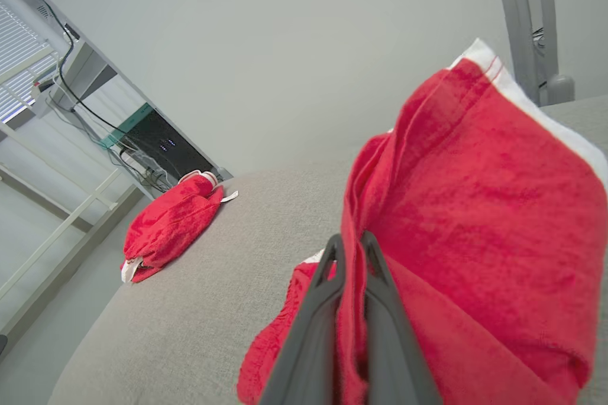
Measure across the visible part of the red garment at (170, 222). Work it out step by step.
Physical span ≈ 16.9 cm
Endpoints: (135, 258), (211, 182)
Span in pixels = √((211 − 135)² + (258 − 182)²) = 107 px
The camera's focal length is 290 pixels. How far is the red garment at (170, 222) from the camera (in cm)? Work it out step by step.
Distance = focal length × physical span ÷ span in pixels = 290 × 16.9 ÷ 107 = 45.8 cm
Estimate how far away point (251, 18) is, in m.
0.582
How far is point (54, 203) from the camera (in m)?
1.731
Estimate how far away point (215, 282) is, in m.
0.332
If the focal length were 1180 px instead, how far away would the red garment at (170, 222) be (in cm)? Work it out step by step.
Distance = focal length × physical span ÷ span in pixels = 1180 × 16.9 ÷ 107 = 186.4 cm
